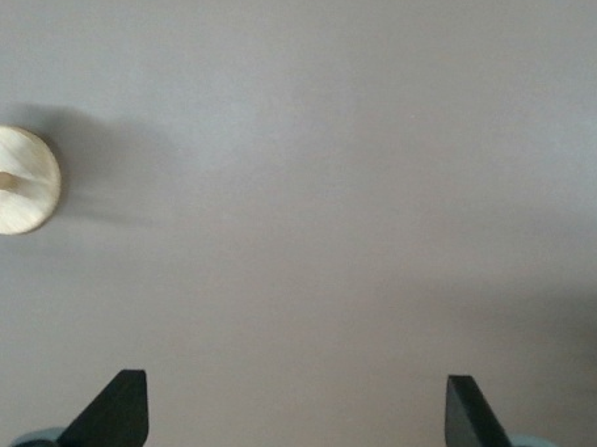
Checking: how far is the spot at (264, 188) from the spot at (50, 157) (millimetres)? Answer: Straight line: 259 millimetres.
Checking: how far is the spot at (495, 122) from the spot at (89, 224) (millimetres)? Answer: Straight line: 490 millimetres.
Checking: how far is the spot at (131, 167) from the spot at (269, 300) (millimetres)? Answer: Straight line: 228 millimetres.
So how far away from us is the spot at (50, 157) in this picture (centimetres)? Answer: Looks like 61.9 centimetres.
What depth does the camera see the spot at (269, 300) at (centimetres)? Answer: 60.9 centimetres from the camera.
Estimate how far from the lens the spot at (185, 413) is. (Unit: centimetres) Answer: Looks like 64.3 centimetres.
